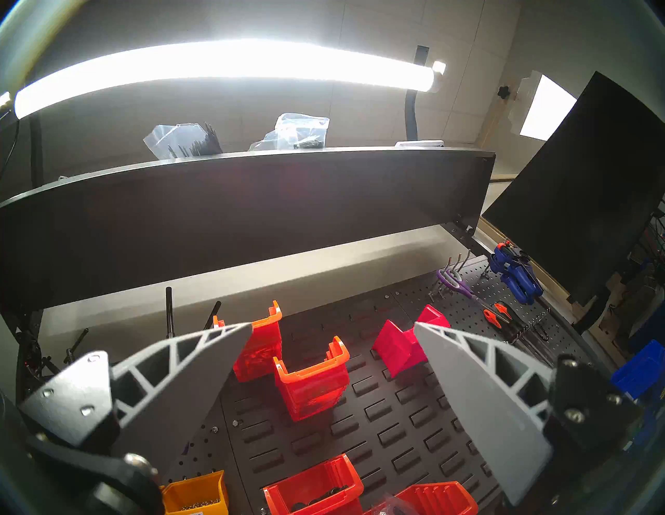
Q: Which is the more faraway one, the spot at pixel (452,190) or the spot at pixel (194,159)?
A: the spot at pixel (452,190)
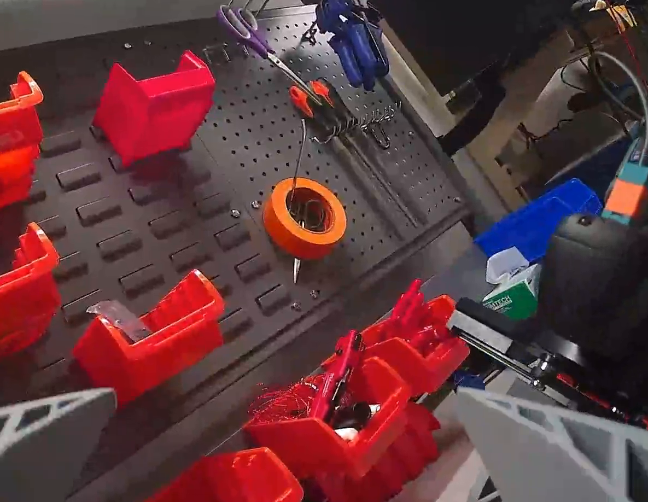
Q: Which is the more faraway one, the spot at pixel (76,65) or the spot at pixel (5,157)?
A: the spot at pixel (76,65)
